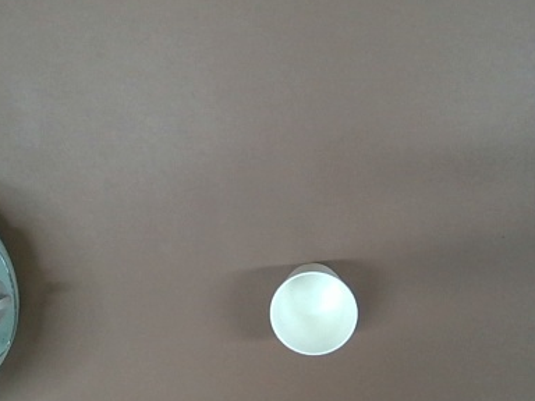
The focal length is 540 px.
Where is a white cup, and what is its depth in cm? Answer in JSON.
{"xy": [314, 312], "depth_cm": 50.4}
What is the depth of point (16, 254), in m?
0.563
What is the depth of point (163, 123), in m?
0.530
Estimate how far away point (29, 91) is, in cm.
52.9
